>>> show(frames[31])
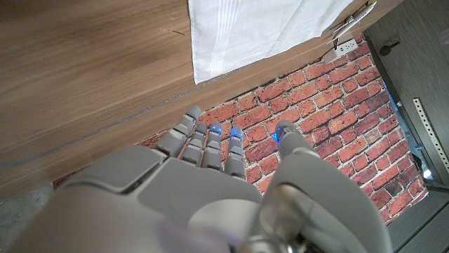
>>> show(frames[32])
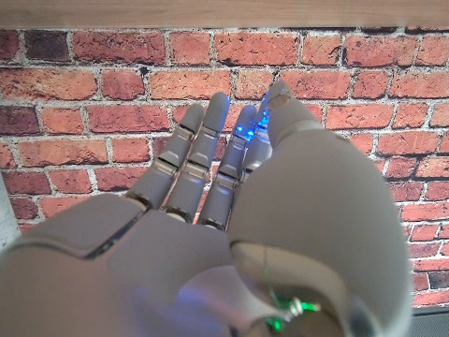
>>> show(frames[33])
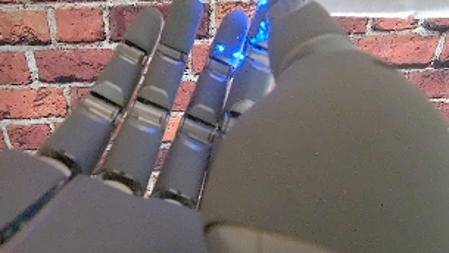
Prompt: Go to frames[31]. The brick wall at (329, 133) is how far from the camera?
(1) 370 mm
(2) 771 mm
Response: 2

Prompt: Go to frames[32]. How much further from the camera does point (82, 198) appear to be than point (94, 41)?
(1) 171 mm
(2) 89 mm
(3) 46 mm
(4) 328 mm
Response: 2

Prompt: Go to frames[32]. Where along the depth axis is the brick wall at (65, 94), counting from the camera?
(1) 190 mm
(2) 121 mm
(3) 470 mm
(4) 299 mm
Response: 3

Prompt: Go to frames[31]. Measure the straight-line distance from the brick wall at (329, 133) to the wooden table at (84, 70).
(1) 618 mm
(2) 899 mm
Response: 2

